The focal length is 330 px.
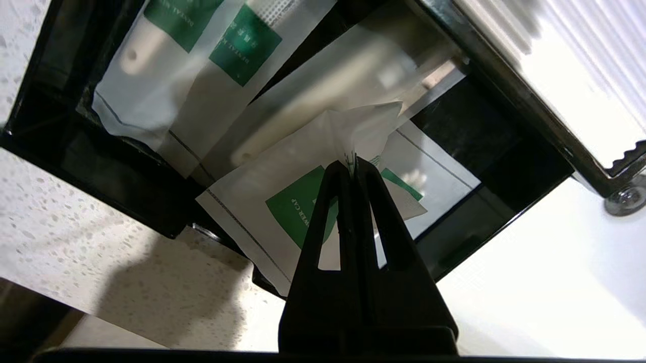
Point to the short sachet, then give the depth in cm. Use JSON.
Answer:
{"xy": [283, 202], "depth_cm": 14.6}

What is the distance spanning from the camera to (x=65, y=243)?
0.210m

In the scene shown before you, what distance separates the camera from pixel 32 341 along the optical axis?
3.336 feet

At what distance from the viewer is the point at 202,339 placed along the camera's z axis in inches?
10.06

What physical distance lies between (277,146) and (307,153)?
0.043 ft

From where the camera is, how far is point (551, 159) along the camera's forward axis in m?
0.155

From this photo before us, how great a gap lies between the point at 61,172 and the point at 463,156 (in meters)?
0.189

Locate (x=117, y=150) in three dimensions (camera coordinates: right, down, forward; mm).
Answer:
(-105, -18, 169)

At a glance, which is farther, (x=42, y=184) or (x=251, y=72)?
(x=42, y=184)

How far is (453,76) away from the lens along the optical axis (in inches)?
6.05

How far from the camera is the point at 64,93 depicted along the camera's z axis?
157mm

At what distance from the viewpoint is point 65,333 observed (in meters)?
1.094

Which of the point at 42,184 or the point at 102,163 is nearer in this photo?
the point at 102,163

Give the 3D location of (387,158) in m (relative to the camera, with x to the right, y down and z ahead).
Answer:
(0.035, -0.015, 0.176)

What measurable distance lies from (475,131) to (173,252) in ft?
0.651

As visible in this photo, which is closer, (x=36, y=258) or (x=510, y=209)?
(x=510, y=209)

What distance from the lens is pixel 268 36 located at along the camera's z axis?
139 mm

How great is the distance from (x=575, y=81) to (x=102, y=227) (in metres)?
0.256
